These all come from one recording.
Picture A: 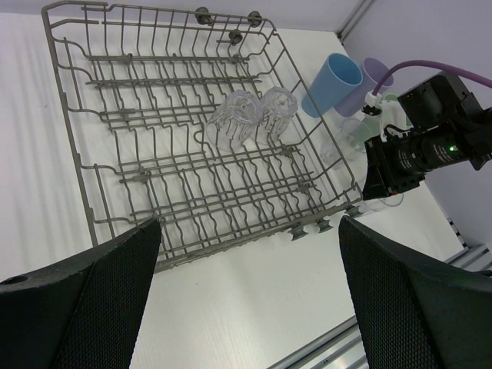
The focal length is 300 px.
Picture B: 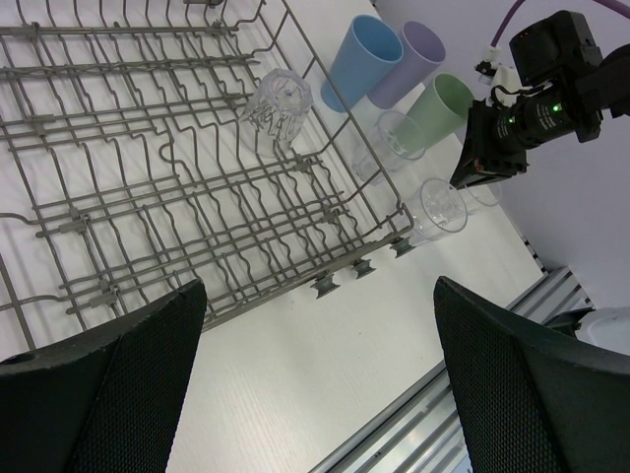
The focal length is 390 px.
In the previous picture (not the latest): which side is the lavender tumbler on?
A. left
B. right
B
